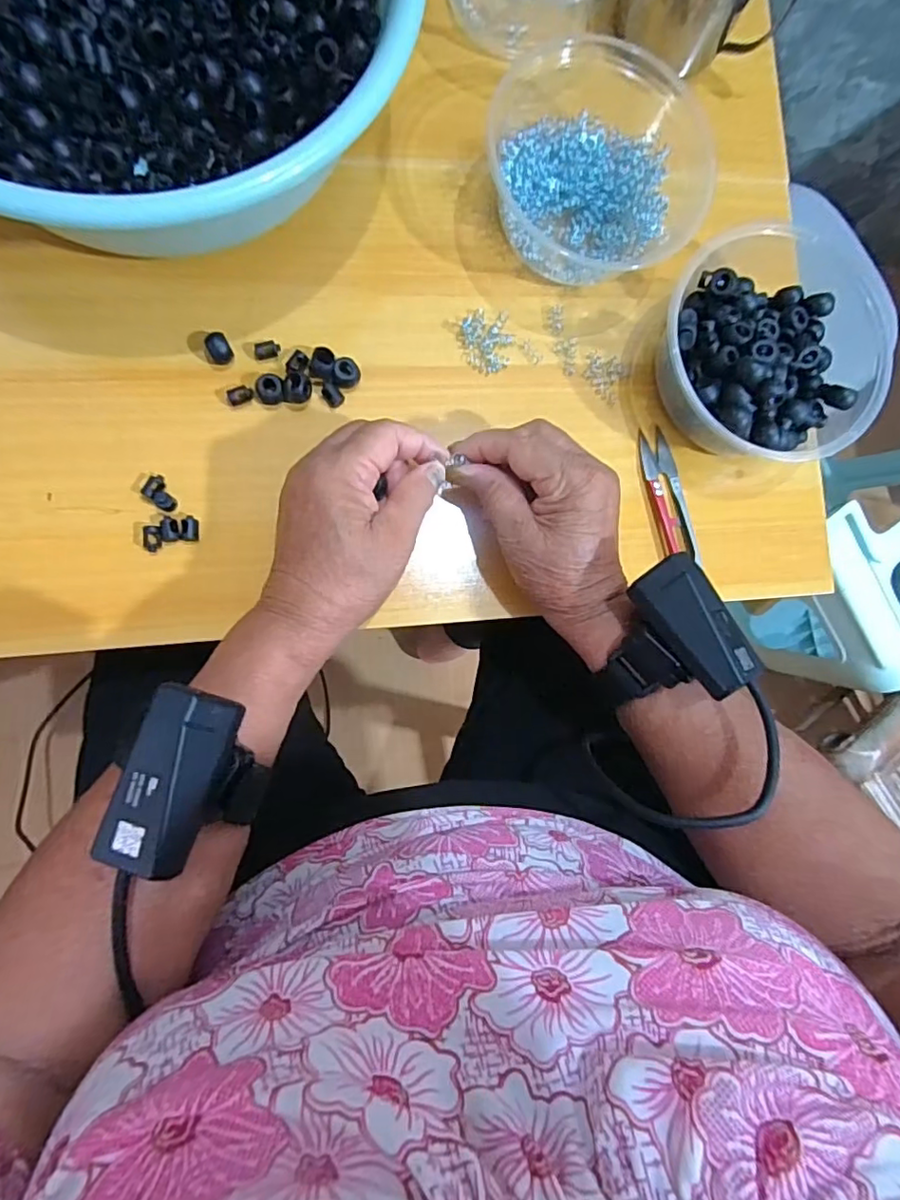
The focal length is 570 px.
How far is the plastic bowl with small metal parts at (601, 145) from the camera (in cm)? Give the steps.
Edges: (595, 35), (595, 284)
Real size ~ 15.7 cm
Size in pixels = 284 - 35 = 249 px
Distance from the camera = focal length * real size / size in pixels = 570 * 15.7 / 249 = 35.9 cm
